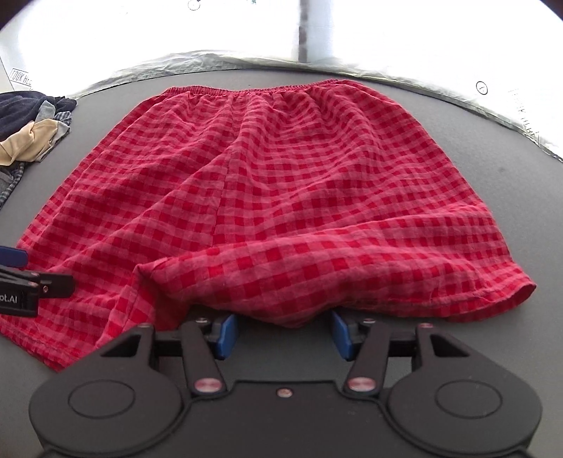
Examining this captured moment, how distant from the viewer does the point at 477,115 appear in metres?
0.36

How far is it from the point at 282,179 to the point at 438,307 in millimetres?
163

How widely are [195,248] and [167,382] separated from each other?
0.13 meters

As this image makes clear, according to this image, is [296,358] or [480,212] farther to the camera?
[480,212]

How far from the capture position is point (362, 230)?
162mm

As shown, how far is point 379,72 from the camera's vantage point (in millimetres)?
372

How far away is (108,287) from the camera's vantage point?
0.16 meters

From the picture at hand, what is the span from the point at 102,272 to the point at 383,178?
0.26 m

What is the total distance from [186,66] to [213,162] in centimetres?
39.0

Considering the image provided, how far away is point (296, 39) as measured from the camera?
1.171 feet

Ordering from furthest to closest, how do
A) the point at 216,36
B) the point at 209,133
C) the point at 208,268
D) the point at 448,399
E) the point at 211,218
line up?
the point at 216,36
the point at 209,133
the point at 211,218
the point at 208,268
the point at 448,399

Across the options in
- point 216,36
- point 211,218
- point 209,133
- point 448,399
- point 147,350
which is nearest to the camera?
point 448,399

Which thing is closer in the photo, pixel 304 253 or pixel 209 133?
pixel 304 253

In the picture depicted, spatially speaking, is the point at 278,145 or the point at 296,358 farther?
the point at 278,145

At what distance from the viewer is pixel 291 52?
380 mm

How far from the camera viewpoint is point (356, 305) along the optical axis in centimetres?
15.1

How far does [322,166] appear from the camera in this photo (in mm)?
235

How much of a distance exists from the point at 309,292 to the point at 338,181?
111 mm

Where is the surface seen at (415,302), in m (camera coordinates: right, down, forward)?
(0.078, 0.036, 0.144)

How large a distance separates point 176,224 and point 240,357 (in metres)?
0.11

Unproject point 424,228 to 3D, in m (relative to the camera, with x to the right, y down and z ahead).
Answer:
(0.100, -0.011, 0.172)

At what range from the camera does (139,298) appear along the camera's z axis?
11.0 centimetres

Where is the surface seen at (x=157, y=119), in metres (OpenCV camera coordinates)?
(-0.152, -0.146, 0.255)
